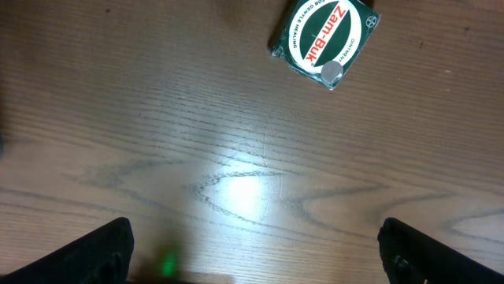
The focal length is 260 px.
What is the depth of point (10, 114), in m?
0.235
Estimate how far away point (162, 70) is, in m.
0.222
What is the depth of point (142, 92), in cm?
23.0
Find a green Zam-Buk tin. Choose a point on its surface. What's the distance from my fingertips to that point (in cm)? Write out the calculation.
Where the fingertips would meet: pixel (251, 233), depth ≈ 9.5 cm
Green Zam-Buk tin: pixel (329, 27), depth ≈ 18.7 cm
Forward = object depth − fingertip depth = 18.7 − 9.5 = 9.2 cm
Right of the fingertips ≈ 5.6 cm
Down from the fingertips ≈ -11.8 cm
Straight-line distance = √(forward² + right² + down²) = √(9.2² + 5.6² + (-11.8)²) = 16.0 cm
